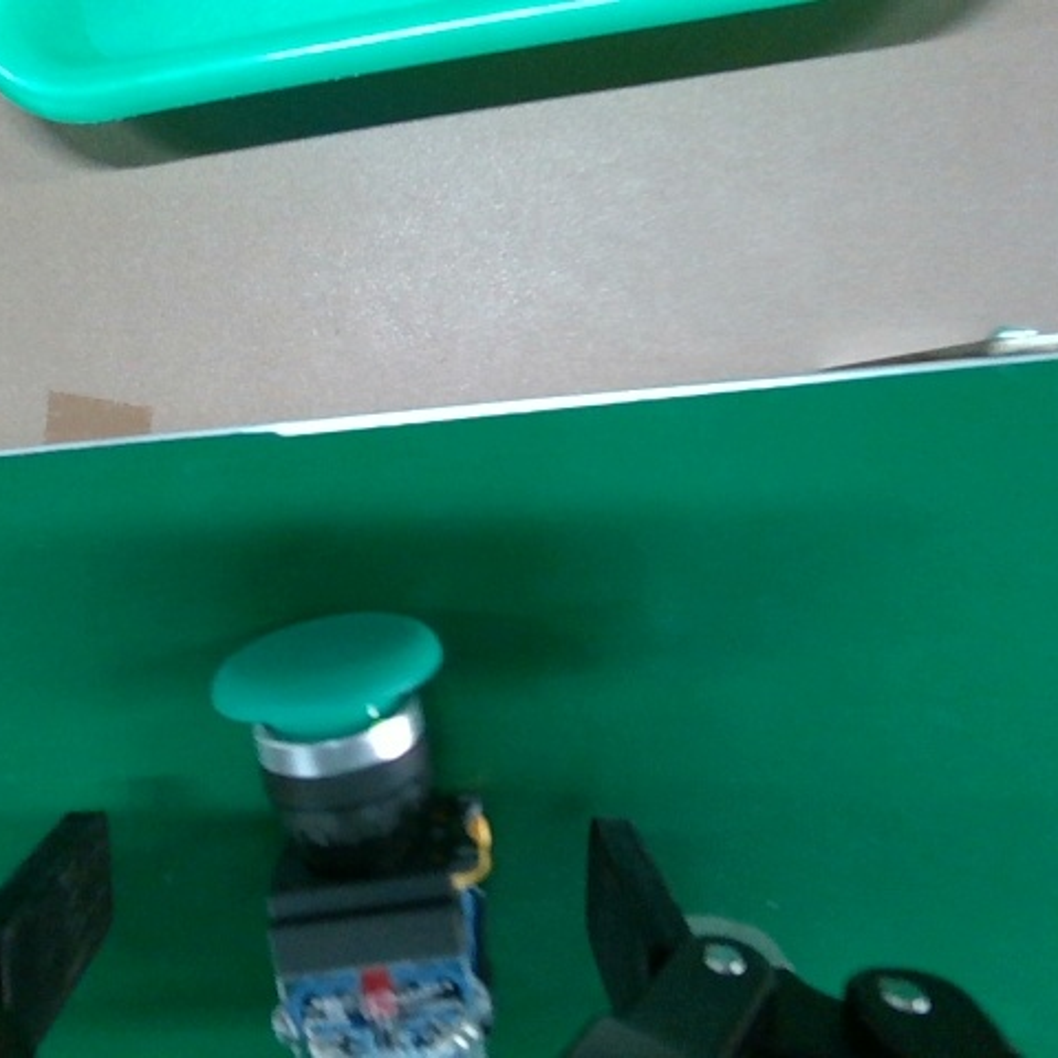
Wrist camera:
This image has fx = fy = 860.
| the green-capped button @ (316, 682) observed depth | 142 millimetres. |
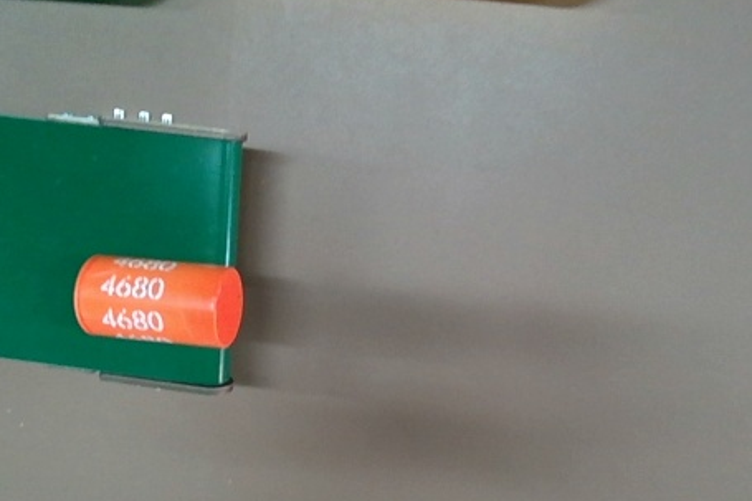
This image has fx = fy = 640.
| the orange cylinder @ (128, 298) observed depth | 352 millimetres. |
